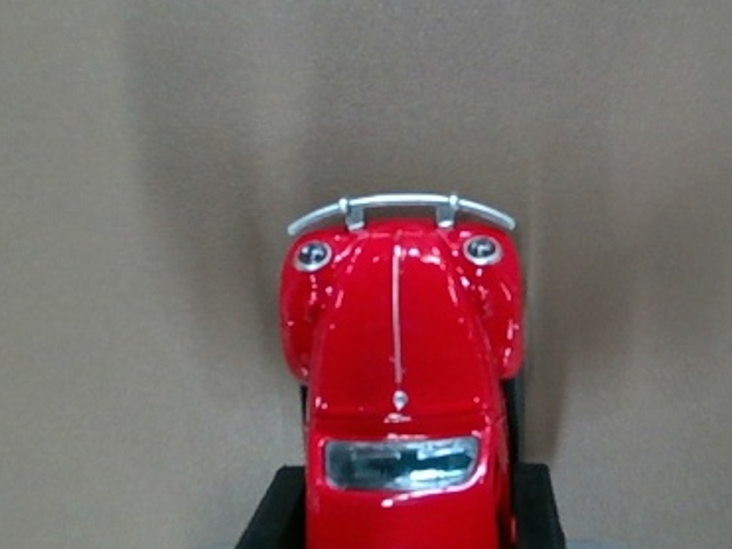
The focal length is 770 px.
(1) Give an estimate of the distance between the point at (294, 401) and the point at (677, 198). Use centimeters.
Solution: 8.9 cm.
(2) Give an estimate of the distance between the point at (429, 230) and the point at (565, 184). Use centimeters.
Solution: 3.1 cm.
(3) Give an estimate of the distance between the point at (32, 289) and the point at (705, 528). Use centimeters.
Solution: 15.0 cm.
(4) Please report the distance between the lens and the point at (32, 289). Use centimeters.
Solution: 16.5 cm.
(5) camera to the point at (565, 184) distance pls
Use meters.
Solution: 0.146 m.
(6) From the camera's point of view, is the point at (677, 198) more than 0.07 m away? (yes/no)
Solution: Yes.
